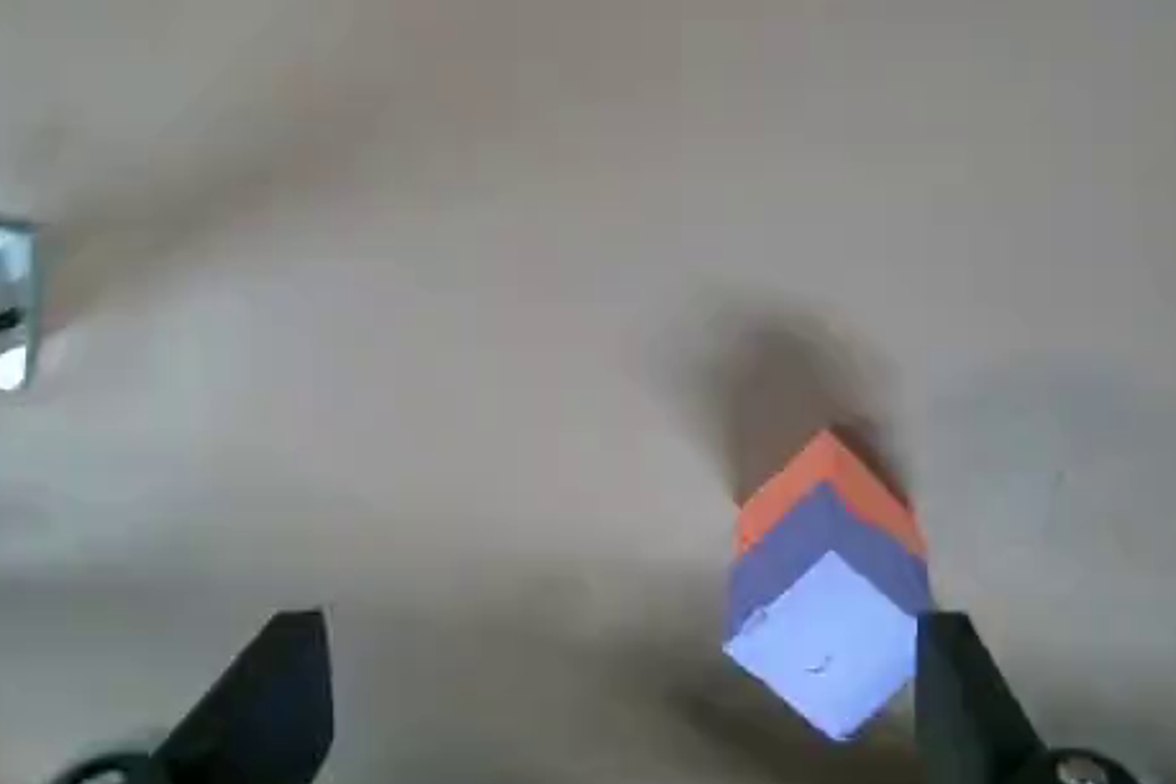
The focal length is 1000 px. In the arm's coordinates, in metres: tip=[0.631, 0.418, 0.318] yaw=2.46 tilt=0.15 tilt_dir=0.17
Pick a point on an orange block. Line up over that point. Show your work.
Orange block: at (826, 459)
Where the gripper would land: (734, 237)
Error right in the image ≈ 0.043 m
Error up in the image ≈ -0.096 m
Image right, in the arm's axes = (cos(yaw), sin(yaw)) = (cos(2.46), sin(2.46)) = (-0.777, 0.630)
Image up, in the arm's axes = (-sin(yaw), cos(yaw)) = (-0.630, -0.777)
Move = error right · image right + error up · image up = 0.043 · (-0.777, 0.630) + (-0.096) · (-0.630, -0.777) = (0.027, 0.102) m
New position = tip + move = (0.631, 0.418) + (0.027, 0.102) = (0.658, 0.520) m
Length of the move = √(0.027² + 0.102²) = 0.106 m
Lined up before the move (within 0.02 m)? 0.106 ≥ 0.02, so no
